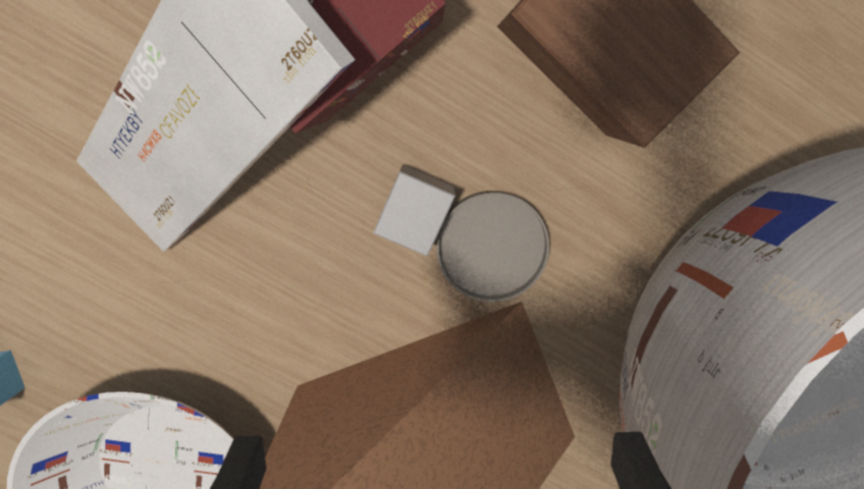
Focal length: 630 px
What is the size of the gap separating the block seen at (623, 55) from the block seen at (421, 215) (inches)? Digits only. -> 2.8
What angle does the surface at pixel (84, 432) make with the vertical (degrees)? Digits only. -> 37
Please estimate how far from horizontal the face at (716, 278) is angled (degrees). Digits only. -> 86
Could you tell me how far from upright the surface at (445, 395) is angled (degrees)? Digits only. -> 40
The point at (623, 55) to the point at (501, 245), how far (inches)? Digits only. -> 4.7
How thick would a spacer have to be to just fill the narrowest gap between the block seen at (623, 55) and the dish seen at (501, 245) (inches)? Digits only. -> 2.0
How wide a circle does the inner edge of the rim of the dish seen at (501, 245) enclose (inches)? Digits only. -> 2.2
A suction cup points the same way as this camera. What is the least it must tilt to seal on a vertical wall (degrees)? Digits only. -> 75
